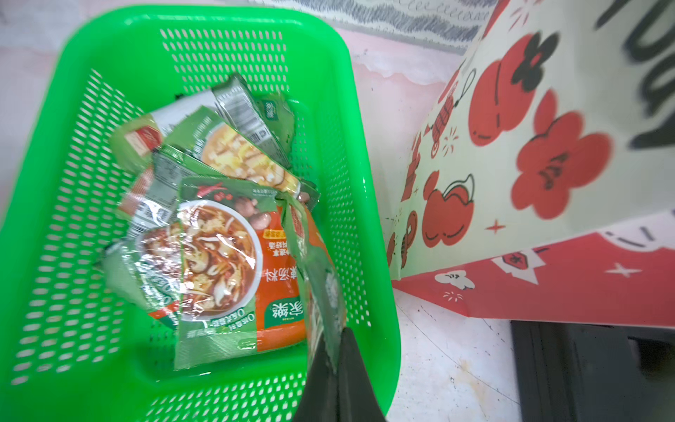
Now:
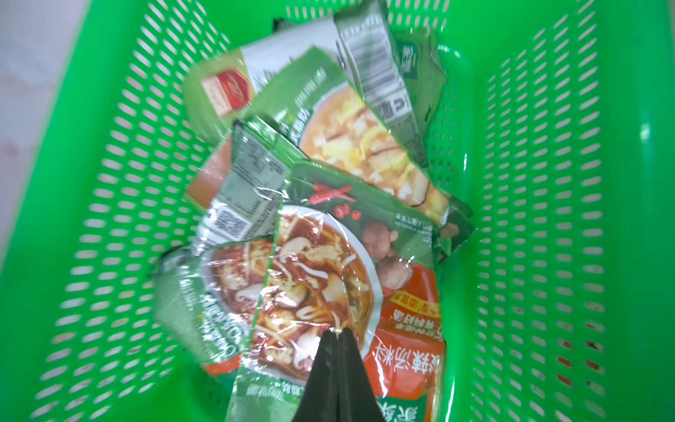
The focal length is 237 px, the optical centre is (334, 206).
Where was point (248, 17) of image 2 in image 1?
[155, 95]
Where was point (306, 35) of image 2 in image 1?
[195, 101]
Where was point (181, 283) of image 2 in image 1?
[123, 257]
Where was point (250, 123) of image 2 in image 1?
[164, 150]
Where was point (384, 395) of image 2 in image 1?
[277, 299]
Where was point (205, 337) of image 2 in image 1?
[146, 292]
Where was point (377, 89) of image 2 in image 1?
[247, 127]
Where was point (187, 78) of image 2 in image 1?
[113, 135]
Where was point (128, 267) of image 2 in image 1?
[80, 261]
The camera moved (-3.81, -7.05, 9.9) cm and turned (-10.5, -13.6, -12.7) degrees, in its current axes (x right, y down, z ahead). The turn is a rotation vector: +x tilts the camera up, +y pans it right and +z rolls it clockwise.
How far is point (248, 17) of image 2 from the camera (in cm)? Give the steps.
Match in image 1: (155, 95)
Lens distortion: small, but non-square pixels can throw off triangulation
Depth by eye ≈ 18.8 cm
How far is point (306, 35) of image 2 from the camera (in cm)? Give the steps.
Match in image 1: (195, 101)
Lens distortion: small, but non-square pixels can throw off triangulation
Depth by eye ≈ 14.4 cm
